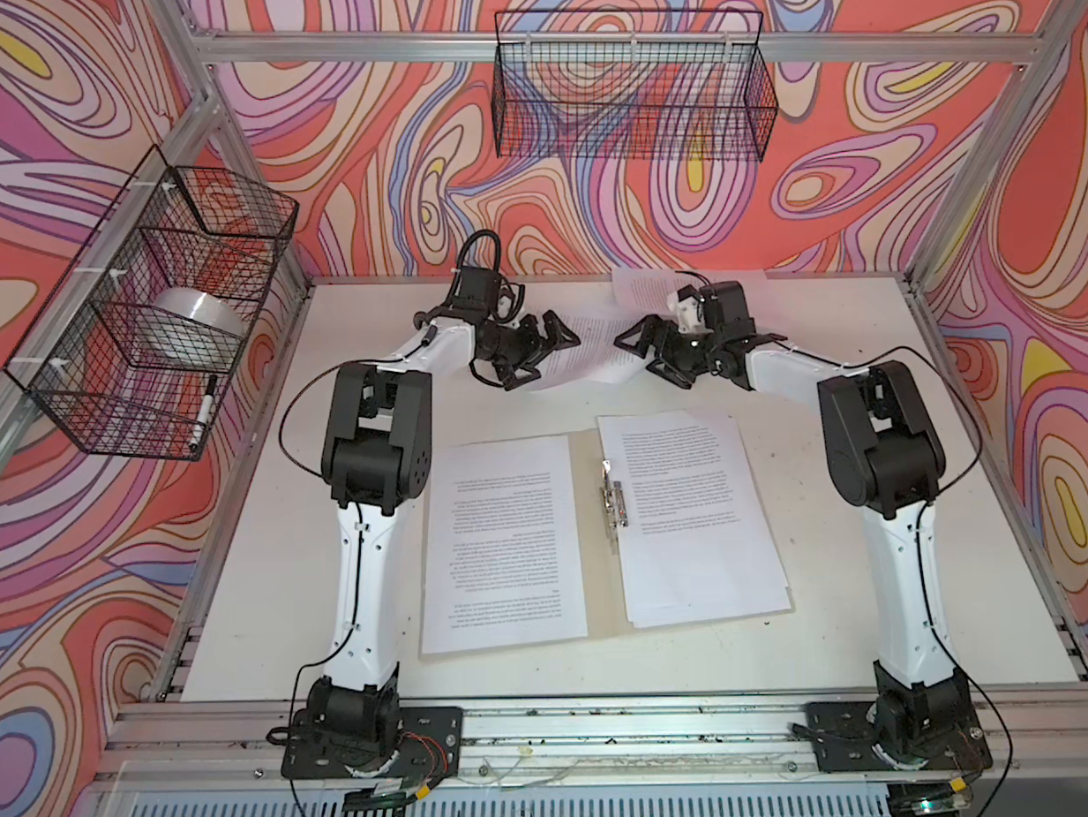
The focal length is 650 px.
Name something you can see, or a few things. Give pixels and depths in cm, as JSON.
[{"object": "metal folder fastener clip", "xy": [615, 513], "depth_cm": 92.2}, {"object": "silver tape roll", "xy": [182, 325], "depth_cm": 70.8}, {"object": "aluminium front rail", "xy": [743, 738], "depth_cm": 76.6}]
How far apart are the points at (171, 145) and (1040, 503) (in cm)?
133.5
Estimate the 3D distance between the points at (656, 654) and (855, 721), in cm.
24.0
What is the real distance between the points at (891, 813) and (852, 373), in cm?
49.4
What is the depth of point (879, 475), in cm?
61.5
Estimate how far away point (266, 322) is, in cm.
116.1
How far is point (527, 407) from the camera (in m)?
1.07
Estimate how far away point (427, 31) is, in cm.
92.4
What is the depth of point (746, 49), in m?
0.91
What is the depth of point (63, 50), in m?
0.70
